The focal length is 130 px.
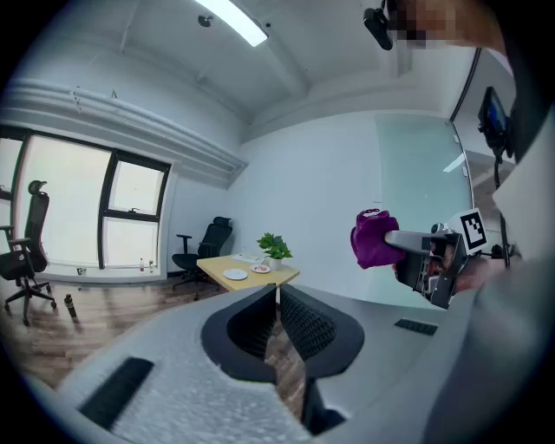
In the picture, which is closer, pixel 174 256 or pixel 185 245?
pixel 174 256

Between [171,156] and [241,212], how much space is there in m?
1.413

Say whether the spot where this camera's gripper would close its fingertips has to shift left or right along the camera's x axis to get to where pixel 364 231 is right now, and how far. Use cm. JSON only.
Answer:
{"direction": "right", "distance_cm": 12.2}

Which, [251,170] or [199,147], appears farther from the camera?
[251,170]

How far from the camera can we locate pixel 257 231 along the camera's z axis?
6.089 ft

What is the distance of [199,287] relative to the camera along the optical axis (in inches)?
66.07

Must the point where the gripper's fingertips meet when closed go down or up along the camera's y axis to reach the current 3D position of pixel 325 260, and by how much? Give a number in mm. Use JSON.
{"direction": "down", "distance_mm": 367}

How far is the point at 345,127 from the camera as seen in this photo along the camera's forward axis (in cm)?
125.7

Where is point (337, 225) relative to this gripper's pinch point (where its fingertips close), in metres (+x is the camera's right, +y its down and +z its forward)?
(0.590, -0.003, 1.147)

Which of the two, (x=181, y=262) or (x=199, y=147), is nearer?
(x=181, y=262)

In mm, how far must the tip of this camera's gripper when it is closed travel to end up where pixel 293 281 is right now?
1519

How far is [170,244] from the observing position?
166.2 centimetres

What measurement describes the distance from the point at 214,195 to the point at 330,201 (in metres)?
1.948

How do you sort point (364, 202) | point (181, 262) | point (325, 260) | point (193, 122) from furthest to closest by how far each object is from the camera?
1. point (193, 122)
2. point (181, 262)
3. point (325, 260)
4. point (364, 202)

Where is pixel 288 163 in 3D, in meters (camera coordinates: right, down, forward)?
(0.133, -0.757, 1.668)

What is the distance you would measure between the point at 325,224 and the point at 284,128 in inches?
61.78

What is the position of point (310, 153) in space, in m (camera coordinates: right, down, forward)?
(0.400, -0.817, 1.495)

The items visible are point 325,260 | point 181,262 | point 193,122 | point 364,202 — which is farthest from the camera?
point 193,122

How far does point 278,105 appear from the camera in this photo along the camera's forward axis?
6.820 ft

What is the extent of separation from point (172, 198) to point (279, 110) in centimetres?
240.0

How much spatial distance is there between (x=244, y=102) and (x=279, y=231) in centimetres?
261.8

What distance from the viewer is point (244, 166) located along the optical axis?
2.193 m

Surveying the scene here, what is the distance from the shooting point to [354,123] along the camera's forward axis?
1.199m

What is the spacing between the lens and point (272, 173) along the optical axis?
5.908 ft

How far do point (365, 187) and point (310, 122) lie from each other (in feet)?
3.818

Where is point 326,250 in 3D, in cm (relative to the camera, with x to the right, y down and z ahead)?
(49.6, 31.1, 129.2)

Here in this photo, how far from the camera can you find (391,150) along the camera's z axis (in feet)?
3.165
